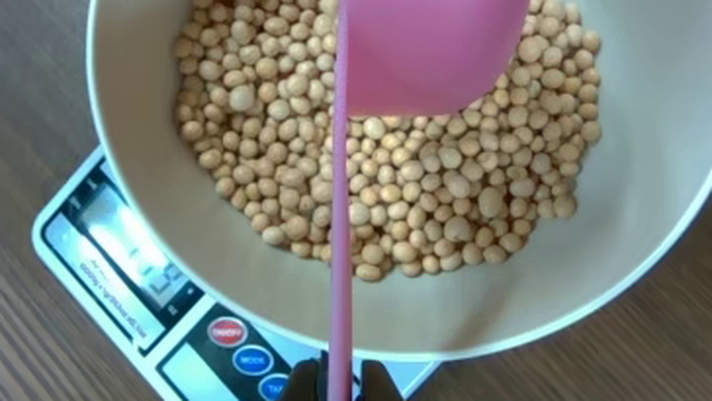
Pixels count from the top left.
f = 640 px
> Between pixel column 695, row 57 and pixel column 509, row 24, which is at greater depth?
Pixel column 695, row 57, I'd say.
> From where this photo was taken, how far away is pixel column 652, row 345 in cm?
It's roughly 24.4cm from the lens.
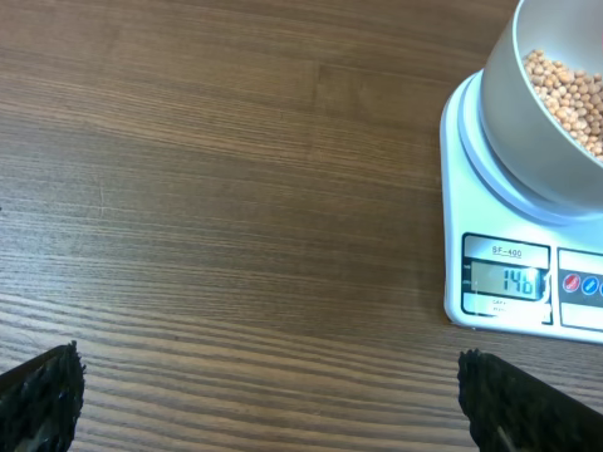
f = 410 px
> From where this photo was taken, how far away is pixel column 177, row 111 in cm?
It's roughly 30.0cm from the lens.
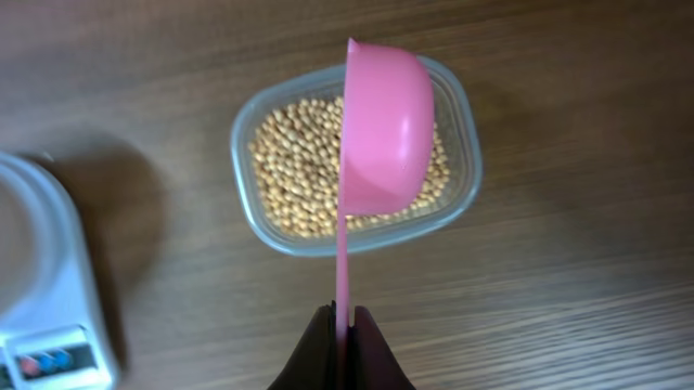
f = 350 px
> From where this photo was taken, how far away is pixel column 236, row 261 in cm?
It's roughly 30.4cm from the lens.
